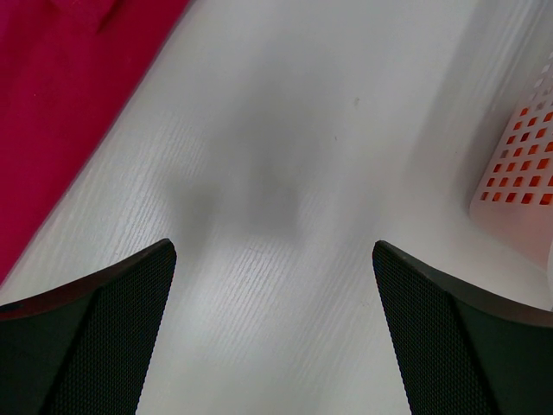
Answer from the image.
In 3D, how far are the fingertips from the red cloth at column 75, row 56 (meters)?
around 0.151 meters

